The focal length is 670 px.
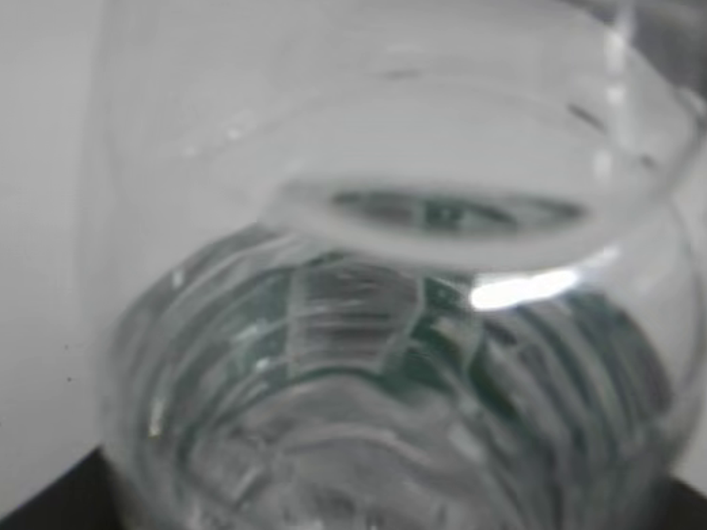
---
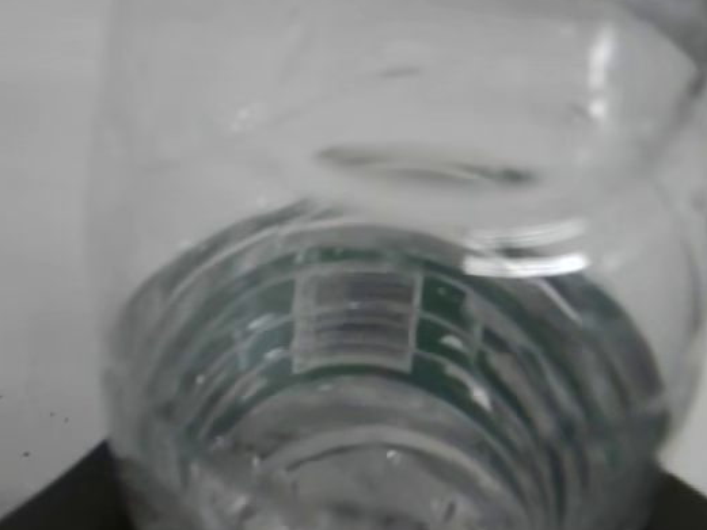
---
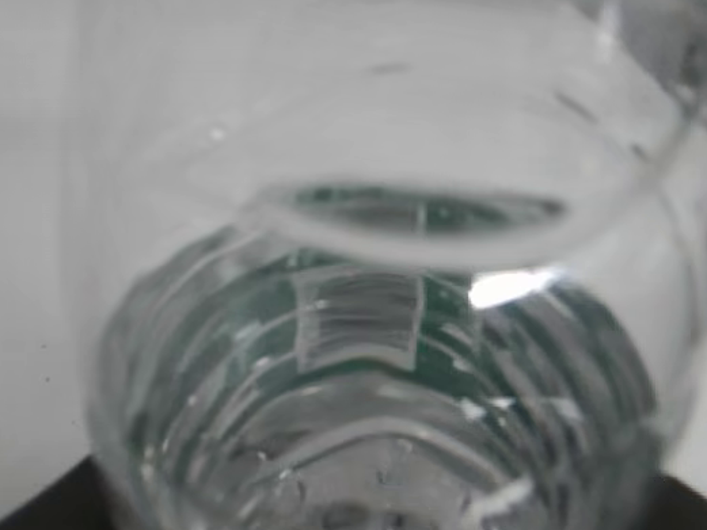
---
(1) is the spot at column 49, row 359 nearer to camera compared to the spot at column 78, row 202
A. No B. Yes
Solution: B.
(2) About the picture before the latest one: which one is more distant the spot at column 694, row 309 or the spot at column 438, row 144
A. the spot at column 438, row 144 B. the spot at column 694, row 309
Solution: A.
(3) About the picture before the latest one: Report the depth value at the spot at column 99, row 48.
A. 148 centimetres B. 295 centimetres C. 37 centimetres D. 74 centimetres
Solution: C.
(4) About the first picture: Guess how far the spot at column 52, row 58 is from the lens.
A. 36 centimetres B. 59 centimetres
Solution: A.
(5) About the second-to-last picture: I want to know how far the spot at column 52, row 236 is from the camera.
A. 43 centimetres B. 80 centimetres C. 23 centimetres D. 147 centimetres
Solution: C.
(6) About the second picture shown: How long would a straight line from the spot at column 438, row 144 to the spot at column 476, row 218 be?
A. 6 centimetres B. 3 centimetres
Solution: A.
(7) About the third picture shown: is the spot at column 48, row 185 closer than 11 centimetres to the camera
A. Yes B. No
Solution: B.
